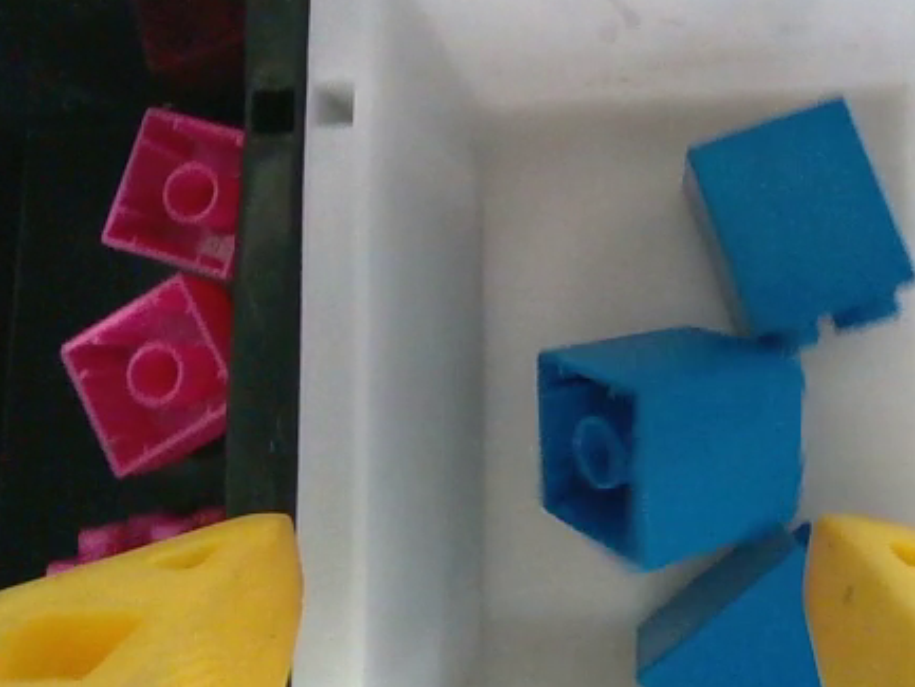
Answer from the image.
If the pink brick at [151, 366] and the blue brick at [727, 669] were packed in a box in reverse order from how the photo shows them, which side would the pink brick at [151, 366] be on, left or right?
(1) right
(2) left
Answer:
(1) right
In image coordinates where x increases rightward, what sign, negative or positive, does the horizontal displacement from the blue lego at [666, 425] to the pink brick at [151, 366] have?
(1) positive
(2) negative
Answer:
(2) negative
